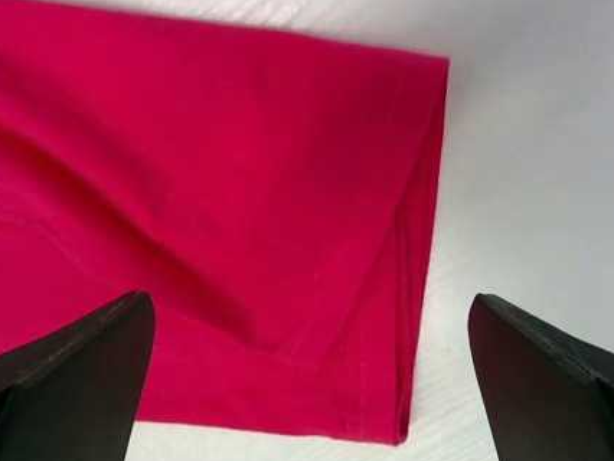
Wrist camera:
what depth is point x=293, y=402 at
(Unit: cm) 26.6cm
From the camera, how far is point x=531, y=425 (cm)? 10.4cm
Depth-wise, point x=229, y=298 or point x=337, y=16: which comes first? Point x=337, y=16
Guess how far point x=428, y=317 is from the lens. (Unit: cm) 24.5cm
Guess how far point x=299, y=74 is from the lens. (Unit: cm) 21.5cm
